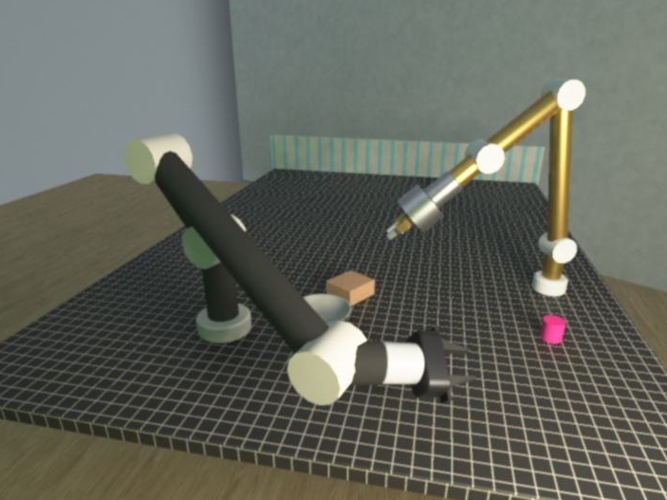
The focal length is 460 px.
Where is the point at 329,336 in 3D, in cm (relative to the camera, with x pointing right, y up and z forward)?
(-0.5, -11.1, 59.6)

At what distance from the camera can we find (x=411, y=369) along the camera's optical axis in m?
0.61

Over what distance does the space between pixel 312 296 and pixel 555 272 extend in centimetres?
54.4

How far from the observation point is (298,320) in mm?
613

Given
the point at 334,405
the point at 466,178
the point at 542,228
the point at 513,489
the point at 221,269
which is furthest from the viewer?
the point at 542,228

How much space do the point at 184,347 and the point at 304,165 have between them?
1460 millimetres

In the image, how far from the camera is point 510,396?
28.60 inches

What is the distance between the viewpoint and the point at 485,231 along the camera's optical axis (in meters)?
1.43

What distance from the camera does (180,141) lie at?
33.11 inches

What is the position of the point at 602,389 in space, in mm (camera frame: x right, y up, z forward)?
(436, -227, 739)

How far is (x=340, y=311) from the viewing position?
95.6 cm

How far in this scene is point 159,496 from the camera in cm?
162.7

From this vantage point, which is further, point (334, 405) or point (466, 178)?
point (466, 178)

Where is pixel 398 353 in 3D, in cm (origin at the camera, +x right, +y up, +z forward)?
(8.6, -13.8, 61.4)

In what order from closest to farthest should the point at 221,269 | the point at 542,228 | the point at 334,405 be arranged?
the point at 334,405 → the point at 221,269 → the point at 542,228

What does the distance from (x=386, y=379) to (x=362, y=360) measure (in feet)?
0.16

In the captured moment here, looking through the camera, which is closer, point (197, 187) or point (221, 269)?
point (197, 187)

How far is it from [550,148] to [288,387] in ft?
2.27

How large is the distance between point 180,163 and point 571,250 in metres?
0.82

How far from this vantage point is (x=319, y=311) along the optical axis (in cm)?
96.7

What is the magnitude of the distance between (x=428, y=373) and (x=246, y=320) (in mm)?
400

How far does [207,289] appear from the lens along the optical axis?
853mm

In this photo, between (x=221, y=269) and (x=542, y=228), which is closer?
(x=221, y=269)
